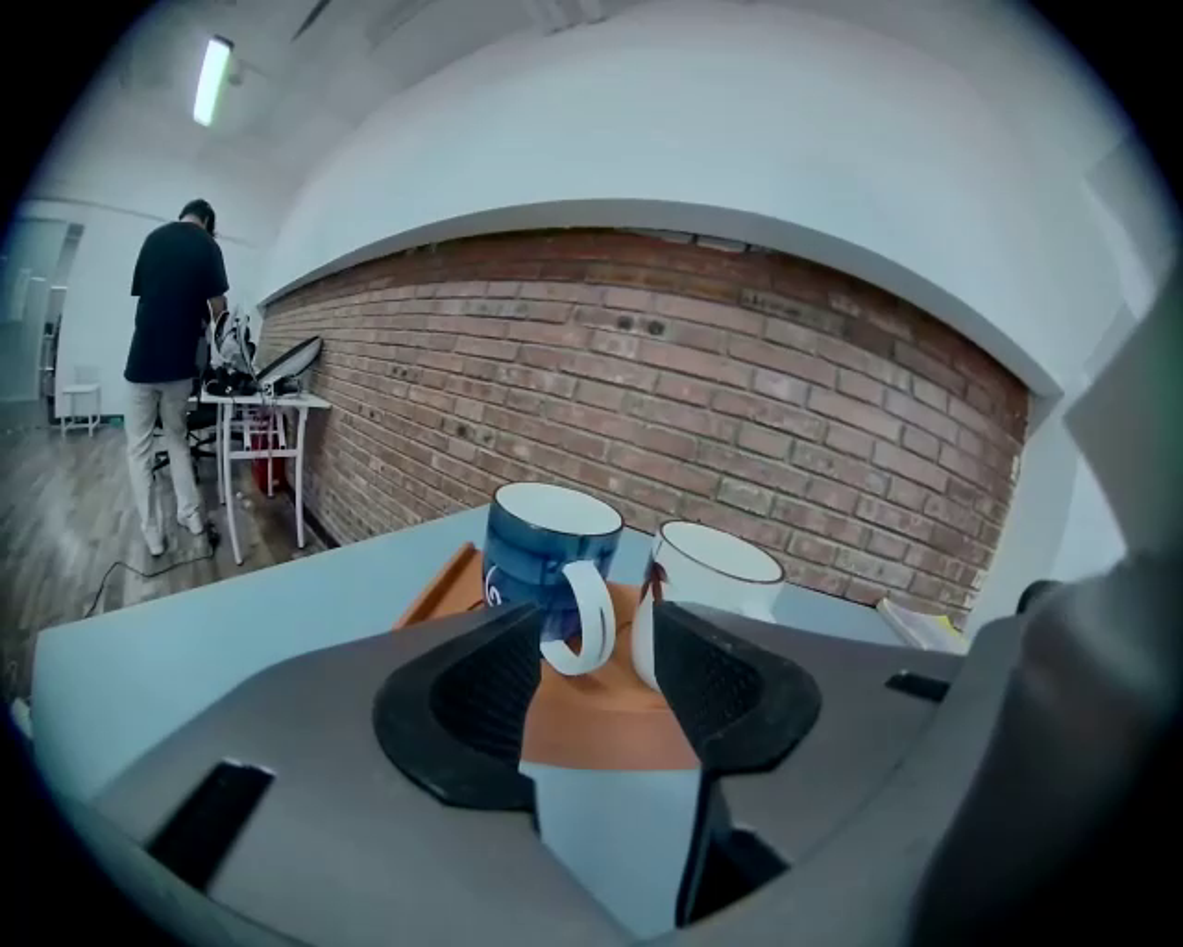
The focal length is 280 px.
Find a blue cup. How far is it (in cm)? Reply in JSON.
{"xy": [551, 541], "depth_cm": 12.0}
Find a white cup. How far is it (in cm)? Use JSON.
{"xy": [695, 563], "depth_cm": 12.9}
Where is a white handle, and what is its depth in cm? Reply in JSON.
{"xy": [597, 620], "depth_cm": 10.5}
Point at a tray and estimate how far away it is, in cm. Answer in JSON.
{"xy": [588, 722], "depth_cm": 12.2}
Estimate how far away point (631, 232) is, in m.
0.540
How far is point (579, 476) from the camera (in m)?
0.630
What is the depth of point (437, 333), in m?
0.745
